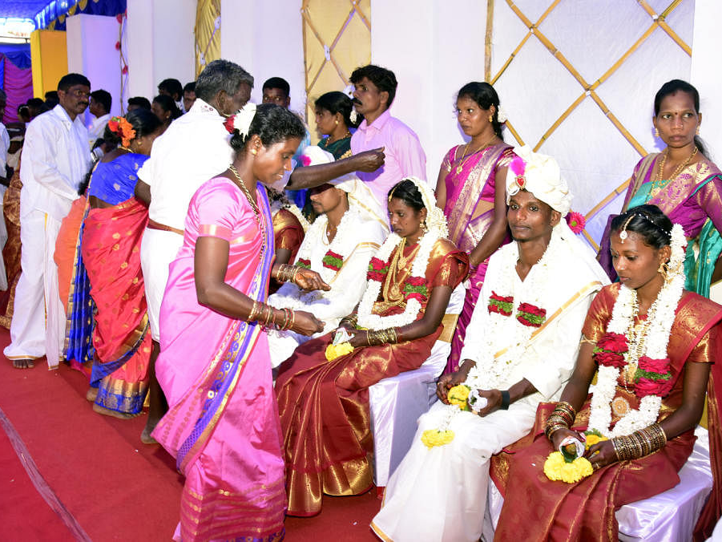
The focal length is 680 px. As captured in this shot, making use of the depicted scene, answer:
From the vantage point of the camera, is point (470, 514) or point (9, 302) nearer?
point (470, 514)

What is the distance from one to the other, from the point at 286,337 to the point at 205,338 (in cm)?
75

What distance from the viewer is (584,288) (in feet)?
10.00

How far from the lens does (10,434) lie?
4291mm

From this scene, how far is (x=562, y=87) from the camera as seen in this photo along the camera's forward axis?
16.1 ft

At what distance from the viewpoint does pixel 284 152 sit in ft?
8.72

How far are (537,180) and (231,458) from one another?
1.77 m

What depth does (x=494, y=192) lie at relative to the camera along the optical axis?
13.6 ft

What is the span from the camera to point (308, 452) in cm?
341

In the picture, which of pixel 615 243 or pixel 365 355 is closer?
pixel 615 243

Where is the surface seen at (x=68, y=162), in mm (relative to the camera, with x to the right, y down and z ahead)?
(-2436, -905, 5729)

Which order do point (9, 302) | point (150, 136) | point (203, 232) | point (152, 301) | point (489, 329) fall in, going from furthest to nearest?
1. point (9, 302)
2. point (150, 136)
3. point (152, 301)
4. point (489, 329)
5. point (203, 232)

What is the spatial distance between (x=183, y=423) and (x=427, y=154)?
3.34 meters

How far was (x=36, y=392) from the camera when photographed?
199 inches

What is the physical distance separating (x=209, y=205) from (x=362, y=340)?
134 cm

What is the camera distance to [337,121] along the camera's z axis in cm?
506

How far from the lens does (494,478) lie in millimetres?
2813

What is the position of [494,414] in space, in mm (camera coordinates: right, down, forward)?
(577, 620, 2923)

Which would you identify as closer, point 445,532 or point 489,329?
point 445,532

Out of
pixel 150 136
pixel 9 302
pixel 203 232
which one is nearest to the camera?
pixel 203 232

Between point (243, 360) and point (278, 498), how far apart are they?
1.99 feet

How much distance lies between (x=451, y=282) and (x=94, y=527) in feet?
6.95

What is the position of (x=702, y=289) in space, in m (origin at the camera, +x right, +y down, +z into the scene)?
(1.69, 0.09, 3.31)
